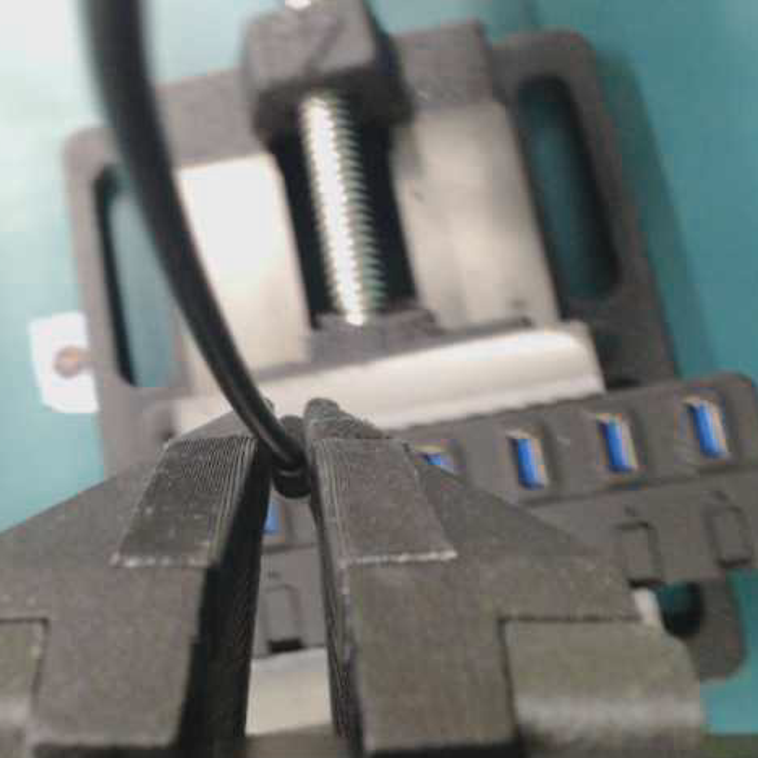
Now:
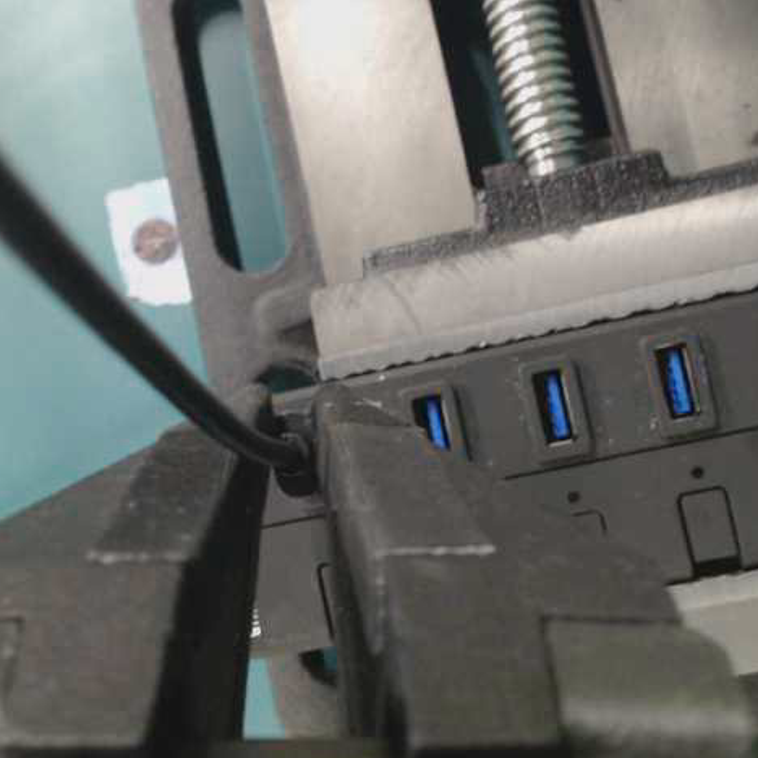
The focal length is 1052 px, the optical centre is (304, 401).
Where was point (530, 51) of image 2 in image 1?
[349, 235]
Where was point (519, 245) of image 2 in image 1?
[333, 374]
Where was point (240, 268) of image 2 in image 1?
[135, 384]
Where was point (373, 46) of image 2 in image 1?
[239, 223]
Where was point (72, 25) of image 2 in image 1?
[12, 191]
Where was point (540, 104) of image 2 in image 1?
[355, 273]
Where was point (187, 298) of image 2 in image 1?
[92, 408]
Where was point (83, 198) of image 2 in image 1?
[13, 325]
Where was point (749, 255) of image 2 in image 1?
[491, 388]
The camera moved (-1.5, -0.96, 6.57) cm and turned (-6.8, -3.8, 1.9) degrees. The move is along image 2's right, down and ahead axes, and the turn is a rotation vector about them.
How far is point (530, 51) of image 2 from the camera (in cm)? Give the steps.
Match in image 1: (349, 235)
Lens distortion: small
With the camera's turn undone = (349, 235) rotated by (6.8, 3.8, -1.9) degrees = (414, 100)
Shift in x = 414 - 530 = -116 px
Pixels from centre = 414 - 304 = 110 px
Depth = (focal length · move right - pixels from centre · move ahead) / shift = (1052 · (-1.5) - 110 · 6.57) / (-116) = (-1578 - 722.7) / (-116) = -2300.7 / (-116) = 19.8 cm
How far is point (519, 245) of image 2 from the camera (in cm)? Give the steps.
Match in image 1: (333, 374)
Lens distortion: small
With the camera's turn undone = (333, 374) rotated by (6.8, 3.8, -1.9) degrees = (401, 246)
Shift in x = 401 - 519 = -118 px
Pixels from centre = 401 - 304 = 97 px
Depth = (focal length · move right - pixels from centre · move ahead) / shift = (1052 · (-1.5) - 97 · 6.57) / (-118) = (-1578 - 637.29) / (-118) = -2215.29 / (-118) = 18.8 cm
